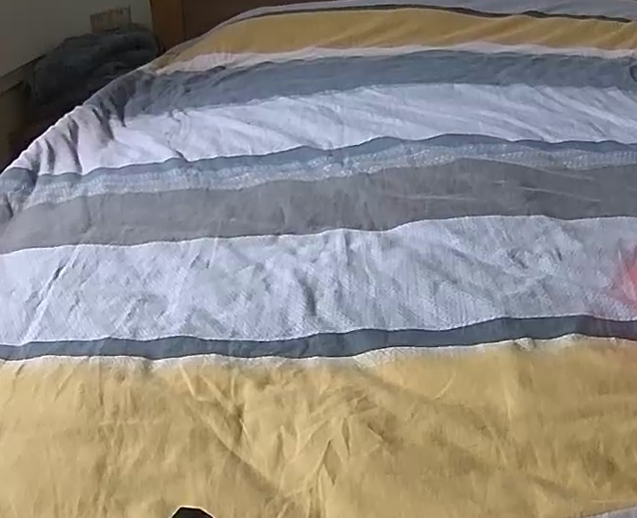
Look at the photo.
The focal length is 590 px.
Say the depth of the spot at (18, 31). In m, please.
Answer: 1.787
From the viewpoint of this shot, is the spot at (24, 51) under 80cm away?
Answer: No.
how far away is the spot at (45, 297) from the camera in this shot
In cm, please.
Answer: 56.8
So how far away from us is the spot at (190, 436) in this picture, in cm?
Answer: 38.7
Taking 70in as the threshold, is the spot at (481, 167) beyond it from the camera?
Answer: No.
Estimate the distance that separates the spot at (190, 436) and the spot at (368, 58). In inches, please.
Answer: 45.4
